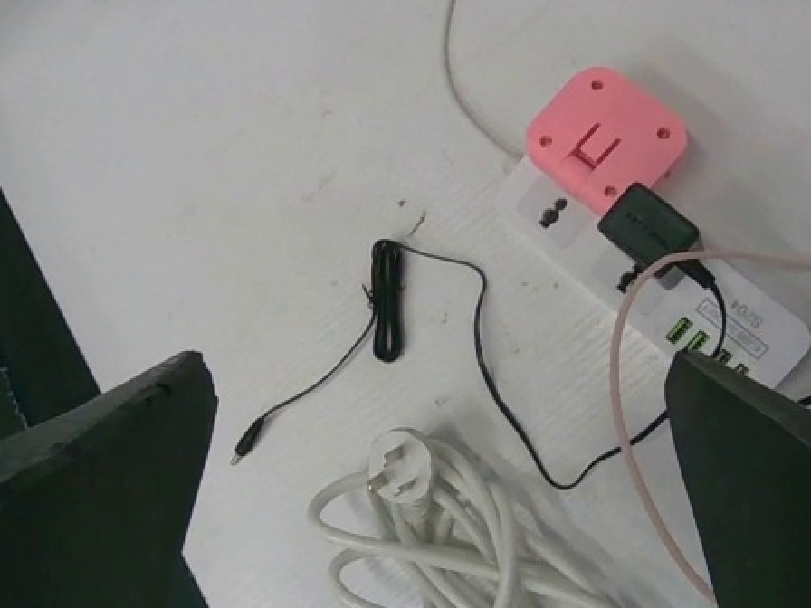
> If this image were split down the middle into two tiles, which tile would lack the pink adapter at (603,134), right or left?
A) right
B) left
B
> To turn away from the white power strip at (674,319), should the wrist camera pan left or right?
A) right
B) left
B
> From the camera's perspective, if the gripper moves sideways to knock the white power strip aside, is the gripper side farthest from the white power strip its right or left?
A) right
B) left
B
